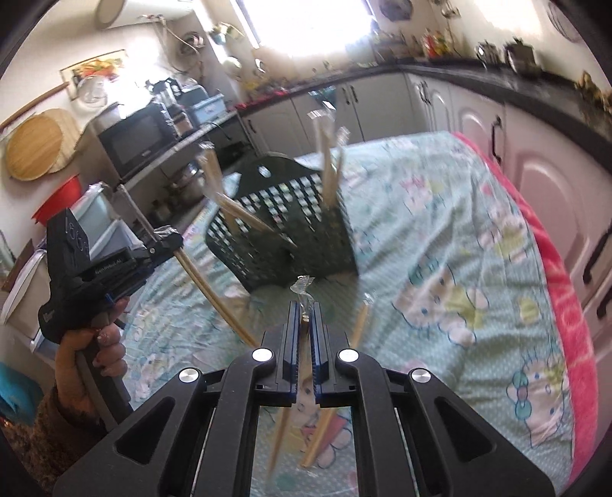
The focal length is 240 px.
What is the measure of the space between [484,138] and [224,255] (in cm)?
70.9

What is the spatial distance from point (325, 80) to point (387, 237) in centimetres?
153.7

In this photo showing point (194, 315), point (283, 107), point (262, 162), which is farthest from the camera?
point (283, 107)

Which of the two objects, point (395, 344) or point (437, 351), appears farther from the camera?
point (395, 344)

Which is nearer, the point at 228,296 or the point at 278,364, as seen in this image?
the point at 278,364

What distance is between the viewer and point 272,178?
29.4 cm

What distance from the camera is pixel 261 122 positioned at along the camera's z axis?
1.59 m

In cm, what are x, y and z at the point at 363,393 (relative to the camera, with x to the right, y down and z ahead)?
(1.8, 4.3, 6.1)

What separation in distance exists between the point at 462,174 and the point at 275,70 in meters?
2.06

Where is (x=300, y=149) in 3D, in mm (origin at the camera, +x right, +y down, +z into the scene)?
(-28, -799, 1724)

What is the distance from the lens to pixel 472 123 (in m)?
0.50

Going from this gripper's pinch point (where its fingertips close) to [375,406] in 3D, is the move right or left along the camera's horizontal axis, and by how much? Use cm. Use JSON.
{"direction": "right", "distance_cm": 1.9}

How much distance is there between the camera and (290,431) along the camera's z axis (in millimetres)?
183

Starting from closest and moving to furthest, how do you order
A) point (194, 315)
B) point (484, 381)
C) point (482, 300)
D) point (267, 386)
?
point (267, 386)
point (484, 381)
point (482, 300)
point (194, 315)

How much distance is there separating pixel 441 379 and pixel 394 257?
0.17 meters

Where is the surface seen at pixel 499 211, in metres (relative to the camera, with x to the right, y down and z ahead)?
(0.298, -0.061, 0.262)

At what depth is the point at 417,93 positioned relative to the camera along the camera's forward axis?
1.04m

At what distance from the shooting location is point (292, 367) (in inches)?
2.99

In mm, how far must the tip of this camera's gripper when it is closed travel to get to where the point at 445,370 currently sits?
158

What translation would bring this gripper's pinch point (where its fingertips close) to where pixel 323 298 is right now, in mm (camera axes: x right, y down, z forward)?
(24, 23, 165)

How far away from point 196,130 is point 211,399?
59.37 inches

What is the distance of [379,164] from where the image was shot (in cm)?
48.1

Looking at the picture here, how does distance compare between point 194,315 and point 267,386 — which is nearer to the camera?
point 267,386

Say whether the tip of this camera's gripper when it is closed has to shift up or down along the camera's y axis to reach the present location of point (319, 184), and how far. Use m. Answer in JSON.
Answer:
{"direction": "up", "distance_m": 0.123}

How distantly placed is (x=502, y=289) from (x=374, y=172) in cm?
34.9

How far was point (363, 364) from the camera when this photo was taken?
7.4cm

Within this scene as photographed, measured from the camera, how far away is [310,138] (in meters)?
1.64
